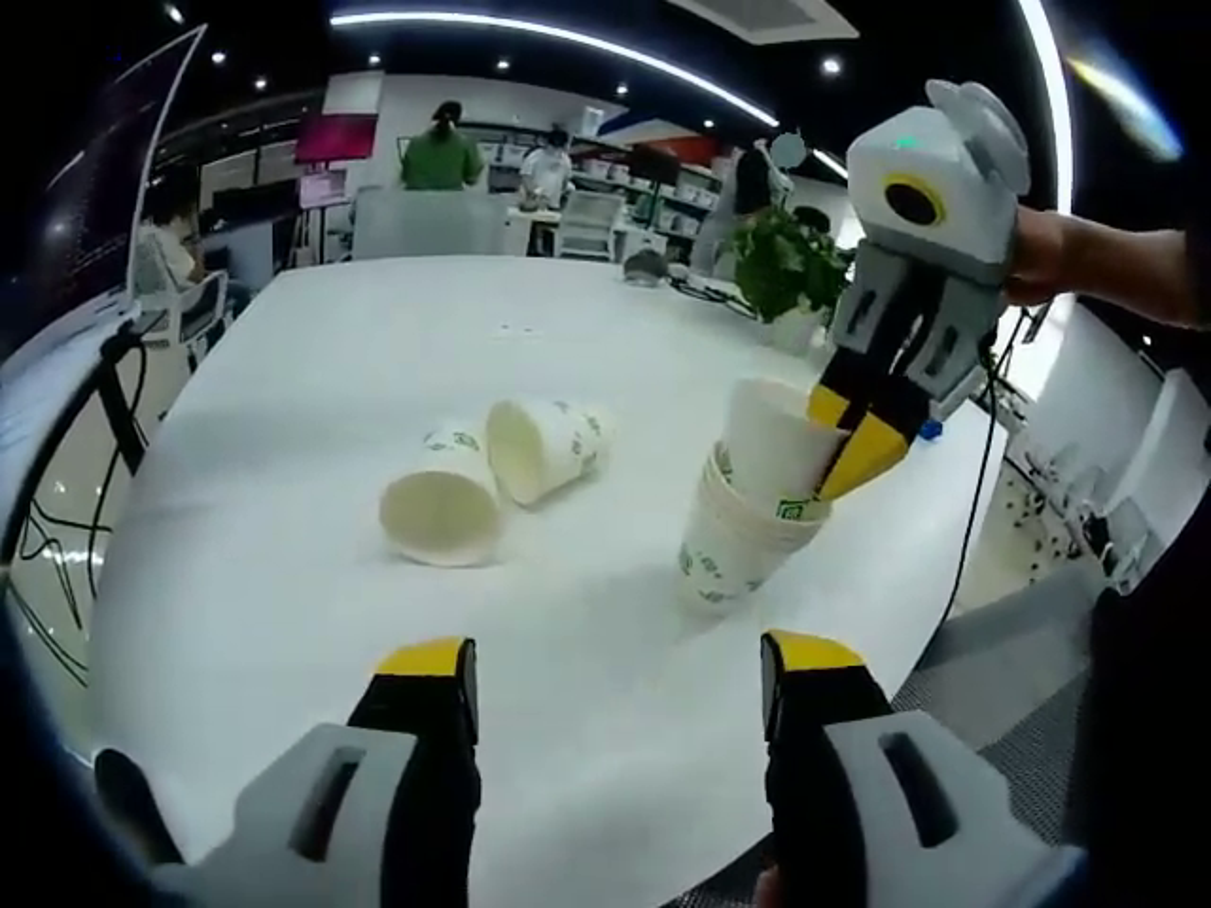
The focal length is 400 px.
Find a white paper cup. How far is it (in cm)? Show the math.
Position in the image: (544, 443)
Endpoints: (547, 401), (547, 492)
Span in the image = 492 - 401 = 91 px
True span ≈ 6.3 cm
Depth = focal length × true span / span in the image = 400 × 6.3 / 91 = 27.7 cm
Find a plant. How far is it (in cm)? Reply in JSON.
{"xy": [791, 265], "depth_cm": 65.7}
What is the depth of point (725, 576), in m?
0.210
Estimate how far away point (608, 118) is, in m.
3.967
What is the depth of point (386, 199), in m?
0.768
